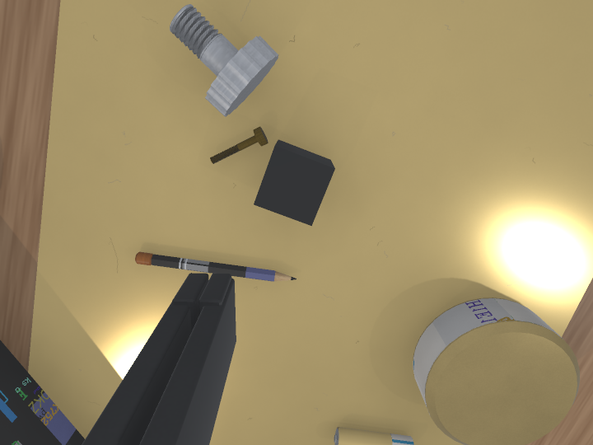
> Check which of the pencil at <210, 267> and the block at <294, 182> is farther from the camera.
That would be the pencil.
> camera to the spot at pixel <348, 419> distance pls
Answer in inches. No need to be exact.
Estimated at 11 in.
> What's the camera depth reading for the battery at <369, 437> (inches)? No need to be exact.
I'd estimate 10 in.
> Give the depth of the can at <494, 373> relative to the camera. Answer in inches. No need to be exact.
It's 9 in away.
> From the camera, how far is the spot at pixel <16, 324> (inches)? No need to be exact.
Close to 10 in.
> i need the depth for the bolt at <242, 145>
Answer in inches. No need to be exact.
Its depth is about 8 in.
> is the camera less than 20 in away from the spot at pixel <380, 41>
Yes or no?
yes
